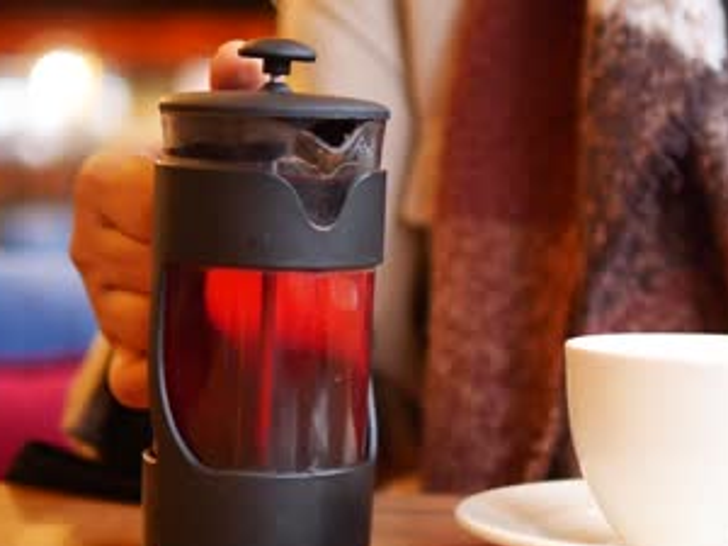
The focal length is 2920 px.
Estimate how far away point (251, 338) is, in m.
0.94
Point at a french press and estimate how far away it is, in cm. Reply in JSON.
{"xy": [265, 331], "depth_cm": 93.5}
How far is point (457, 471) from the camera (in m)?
1.33
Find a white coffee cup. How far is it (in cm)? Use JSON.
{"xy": [721, 435], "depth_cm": 90.7}
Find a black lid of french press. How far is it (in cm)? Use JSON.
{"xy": [277, 91], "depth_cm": 93.9}
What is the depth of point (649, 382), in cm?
91.1
